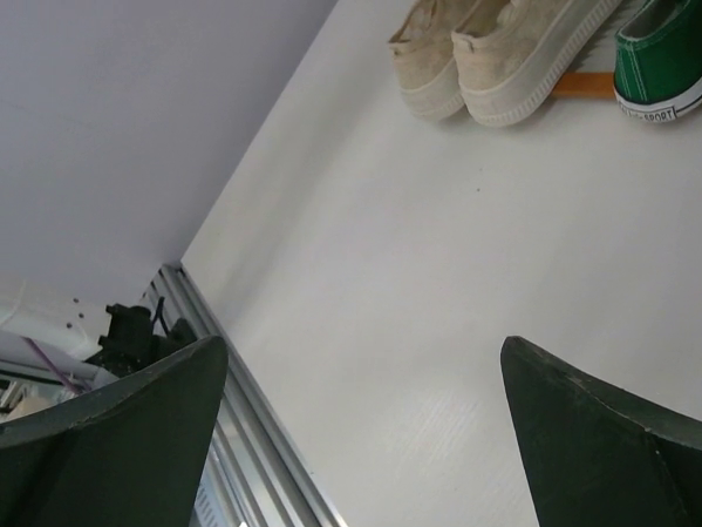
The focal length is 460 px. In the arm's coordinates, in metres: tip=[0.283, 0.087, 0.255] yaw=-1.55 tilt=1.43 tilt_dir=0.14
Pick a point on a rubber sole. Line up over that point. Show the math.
Rubber sole: pixel (506, 105)
Spot straight below the gripper: (583, 450)
Error right in the picture ~ 0.011 m, after correcting for the viewing angle (in raw pixels, the point is left of the landing spot)
Error up in the picture ~ 0.286 m
Picture right, in the arm's axes = (cos(yaw), sin(yaw)) = (cos(-1.55), sin(-1.55)) = (0.021, -1.000)
Picture up, in the arm's axes = (-sin(yaw), cos(yaw)) = (1.000, 0.021)
Move = error right * picture right + error up * picture up = 0.011 * (0.021, -1.000) + 0.286 * (1.000, 0.021) = (0.286, -0.005) m
Goal = tip + move = (0.283, 0.087) + (0.286, -0.005) = (0.569, 0.082) m
Distance to move = sqrt(0.286**2 + (-0.005)**2) = 0.286 m
Lined up already (within 0.02 m)? 0.286 >= 0.02, so no
